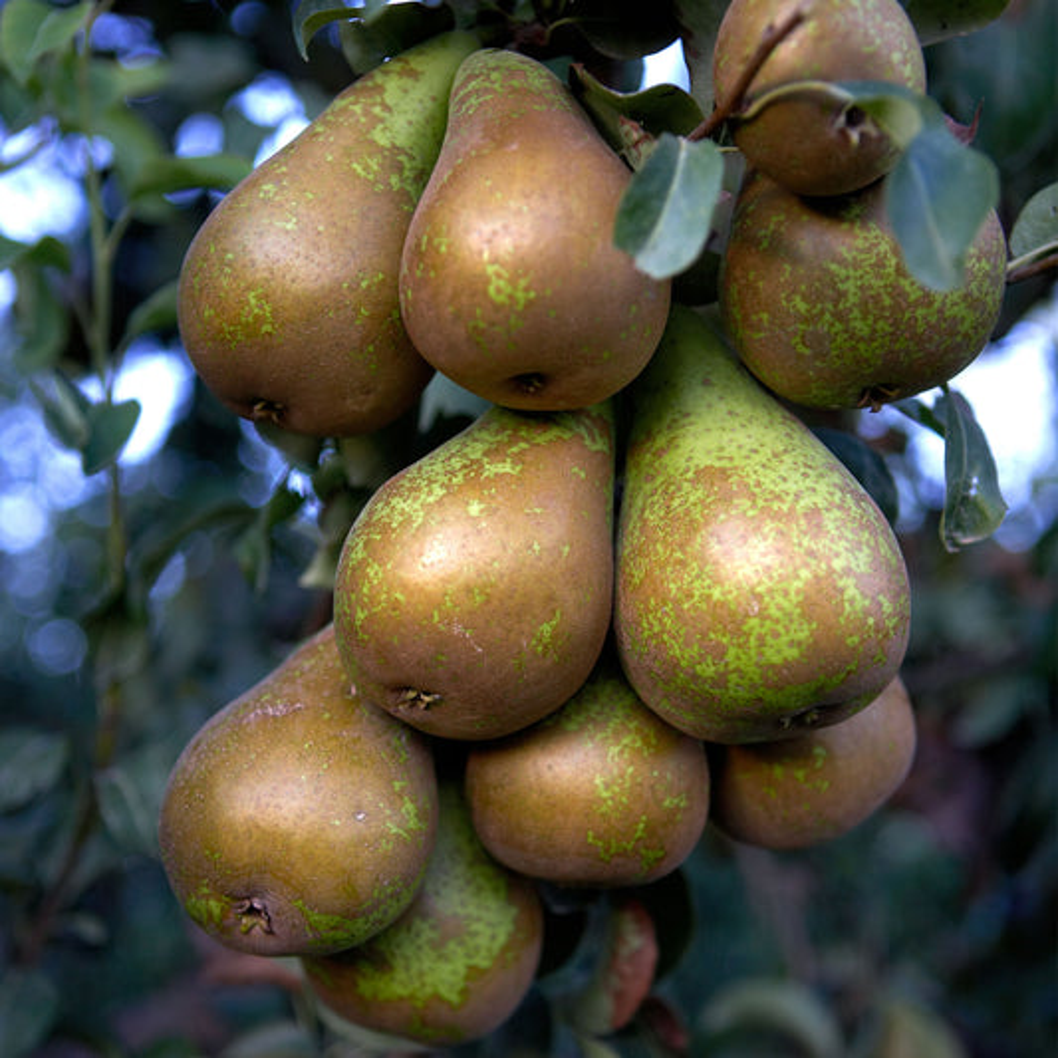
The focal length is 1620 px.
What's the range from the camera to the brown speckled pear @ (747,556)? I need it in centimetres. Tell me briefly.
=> About 36.9 centimeters.
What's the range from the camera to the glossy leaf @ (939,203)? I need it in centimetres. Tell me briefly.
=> About 33.1 centimeters.
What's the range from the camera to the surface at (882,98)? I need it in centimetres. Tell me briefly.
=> About 33.7 centimeters.
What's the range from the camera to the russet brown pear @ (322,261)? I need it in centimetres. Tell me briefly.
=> About 38.6 centimeters.
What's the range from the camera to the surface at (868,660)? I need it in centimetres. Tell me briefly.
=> About 37.2 centimeters.
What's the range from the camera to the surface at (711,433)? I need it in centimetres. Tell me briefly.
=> About 39.9 centimeters.
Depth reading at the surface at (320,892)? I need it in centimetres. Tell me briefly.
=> Close to 38.7 centimeters.
